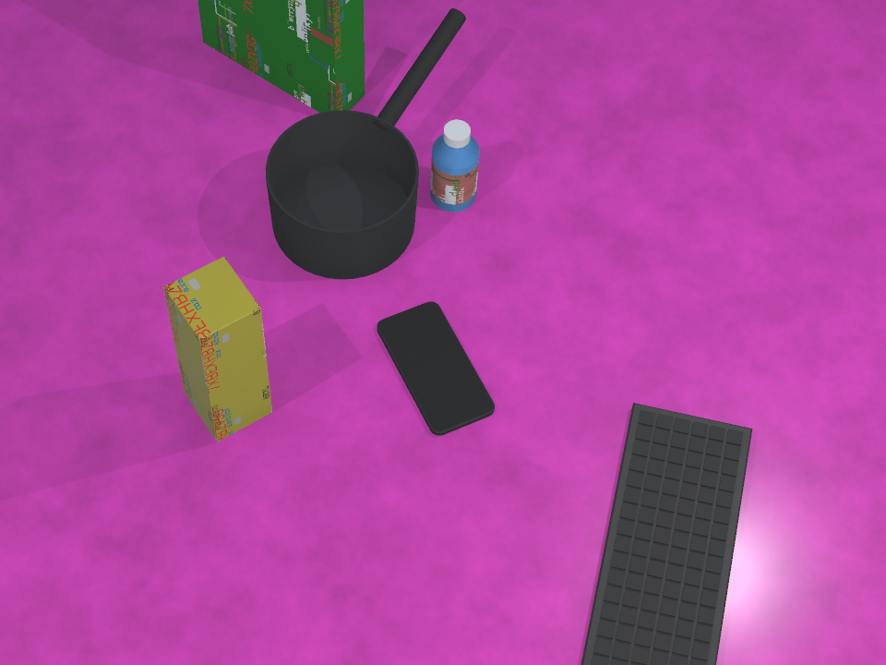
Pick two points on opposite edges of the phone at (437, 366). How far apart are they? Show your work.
Actual size ≈ 7.6 cm
Edge pixels: (405, 384), (464, 352)
Size in the image = √((464 − 405)² + (384 − 352)²) = 67 px
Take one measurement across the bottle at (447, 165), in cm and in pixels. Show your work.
Actual size ≈ 5.2 cm
Edge pixels: (431, 164), (477, 167)
Size in the image = √((477 − 431)² + (167 − 164)²) = 46 px
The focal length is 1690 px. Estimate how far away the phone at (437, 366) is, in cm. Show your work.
Depth = focal length × actual size ÷ size in the image = 1690 × 7.6 ÷ 67 = 191.7 cm
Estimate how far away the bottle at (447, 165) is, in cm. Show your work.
Depth = focal length × actual size ÷ size in the image = 1690 × 5.2 ÷ 46 = 191.0 cm
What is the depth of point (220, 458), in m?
1.78
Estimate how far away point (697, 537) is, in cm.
173.3
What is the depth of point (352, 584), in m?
1.71
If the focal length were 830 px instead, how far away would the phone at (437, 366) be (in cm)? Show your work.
Depth = focal length × actual size ÷ size in the image = 830 × 7.6 ÷ 67 = 94.1 cm
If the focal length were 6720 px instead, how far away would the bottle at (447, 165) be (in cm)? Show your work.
Depth = focal length × actual size ÷ size in the image = 6720 × 5.2 ÷ 46 = 759.7 cm
